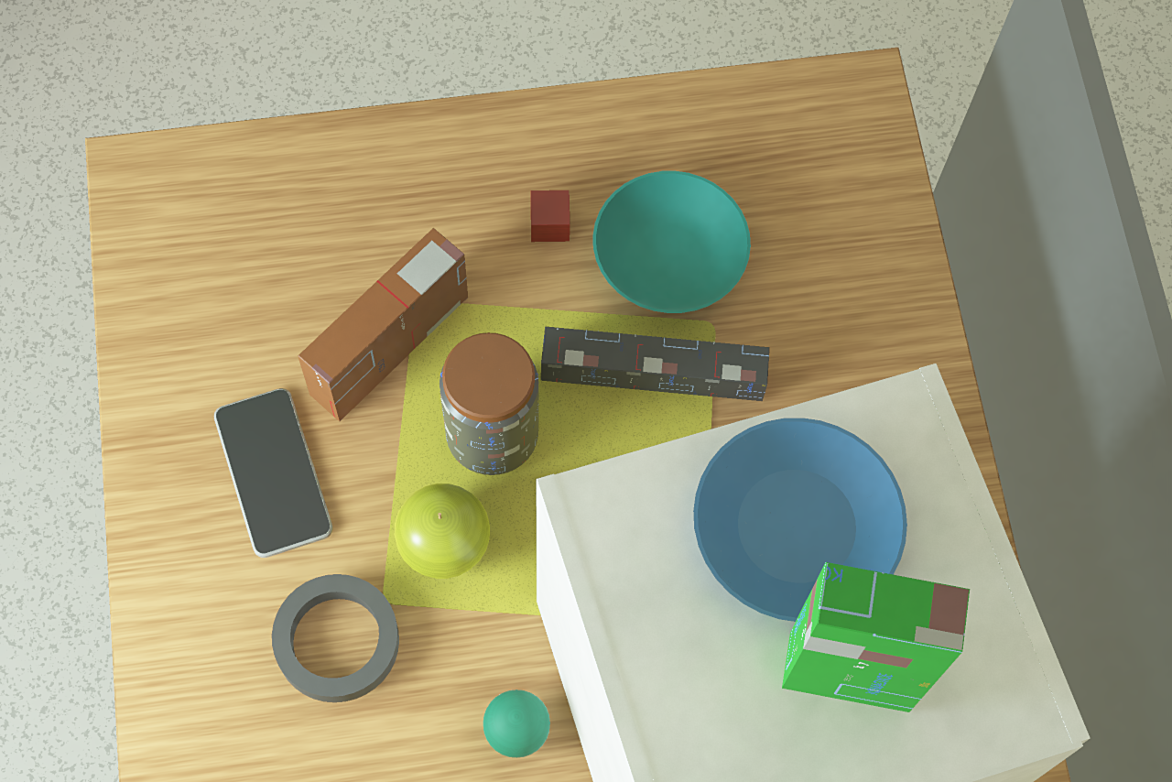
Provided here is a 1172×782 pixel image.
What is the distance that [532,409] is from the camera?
1.605 m

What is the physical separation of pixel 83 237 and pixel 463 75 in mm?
621

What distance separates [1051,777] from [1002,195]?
63.8 cm

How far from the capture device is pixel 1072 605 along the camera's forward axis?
1900 millimetres

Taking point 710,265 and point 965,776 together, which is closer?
point 965,776

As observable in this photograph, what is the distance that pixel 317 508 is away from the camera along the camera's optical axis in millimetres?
1680

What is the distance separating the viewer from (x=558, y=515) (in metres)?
1.343

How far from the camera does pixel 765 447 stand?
4.431 ft

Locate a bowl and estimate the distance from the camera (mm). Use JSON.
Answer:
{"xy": [671, 242], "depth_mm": 1790}

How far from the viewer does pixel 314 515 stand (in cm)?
167.8

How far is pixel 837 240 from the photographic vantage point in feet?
5.903

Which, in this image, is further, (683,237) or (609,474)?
(683,237)

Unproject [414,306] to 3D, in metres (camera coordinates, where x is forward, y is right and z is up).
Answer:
(1.669, -0.152, 0.075)

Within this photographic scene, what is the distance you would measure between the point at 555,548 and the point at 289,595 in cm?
36.5

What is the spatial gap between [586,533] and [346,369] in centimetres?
38.7

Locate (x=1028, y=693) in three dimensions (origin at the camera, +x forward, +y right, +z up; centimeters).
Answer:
(130.4, 30.5, -20.9)

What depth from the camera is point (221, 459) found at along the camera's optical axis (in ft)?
5.590

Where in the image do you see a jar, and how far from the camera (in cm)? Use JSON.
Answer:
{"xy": [490, 403], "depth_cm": 157.4}

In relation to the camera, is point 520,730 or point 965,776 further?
point 520,730
